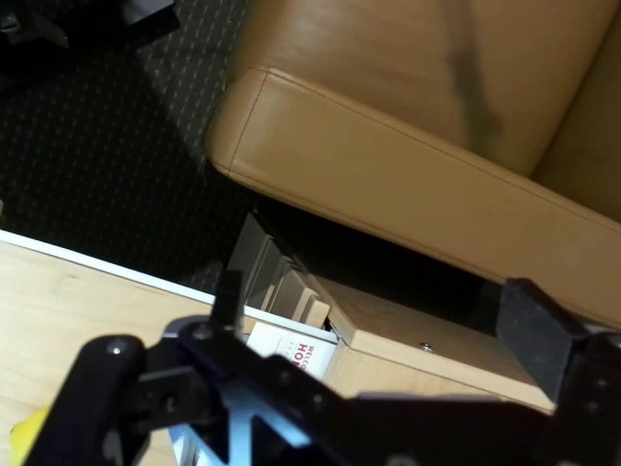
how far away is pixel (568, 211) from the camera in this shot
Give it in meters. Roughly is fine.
About 0.51 m.
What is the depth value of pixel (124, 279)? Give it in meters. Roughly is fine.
I'd estimate 0.40 m.
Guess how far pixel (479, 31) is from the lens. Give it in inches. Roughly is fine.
Roughly 27 in from the viewpoint.
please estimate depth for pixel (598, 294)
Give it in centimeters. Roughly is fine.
It's about 54 cm away.
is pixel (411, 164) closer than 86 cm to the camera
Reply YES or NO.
YES
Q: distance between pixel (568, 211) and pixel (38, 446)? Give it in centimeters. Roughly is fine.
I get 54 cm.
